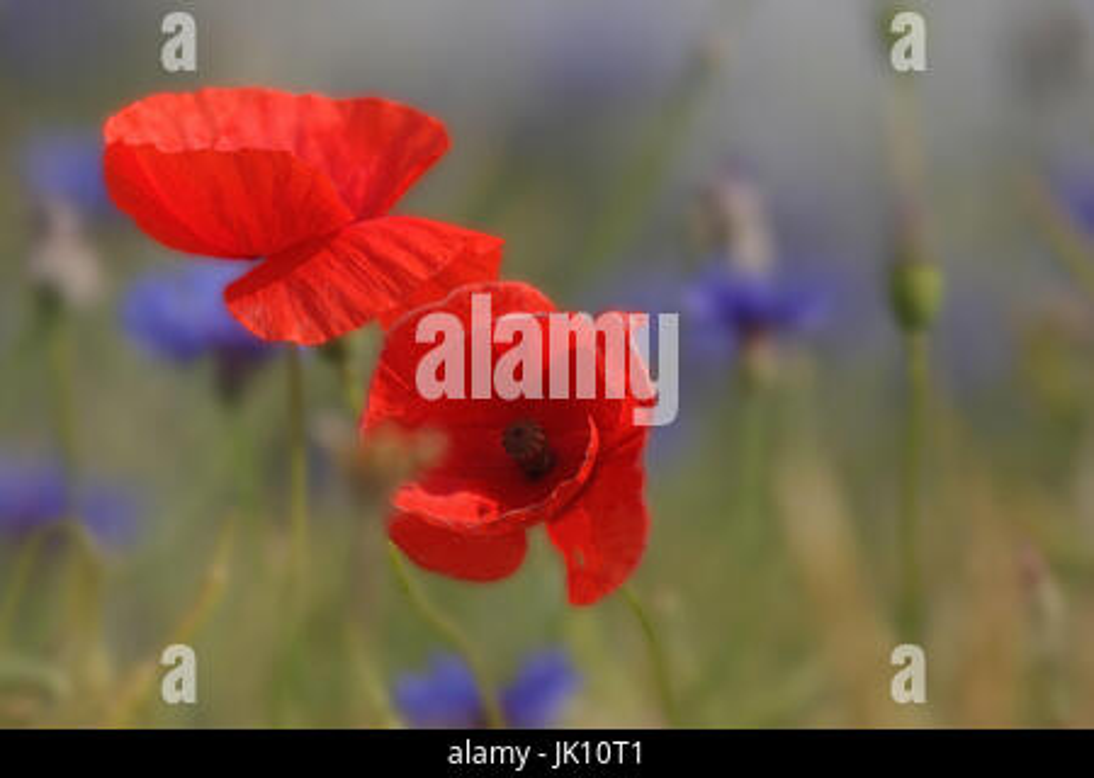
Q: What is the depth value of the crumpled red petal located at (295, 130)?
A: Depth: 0.632 m.
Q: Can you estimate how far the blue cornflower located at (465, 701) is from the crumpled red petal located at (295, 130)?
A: Best guess: 0.179 m.
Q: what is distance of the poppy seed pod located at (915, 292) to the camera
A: Roughly 0.739 m.
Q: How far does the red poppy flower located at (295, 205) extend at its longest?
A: Roughly 0.073 m.
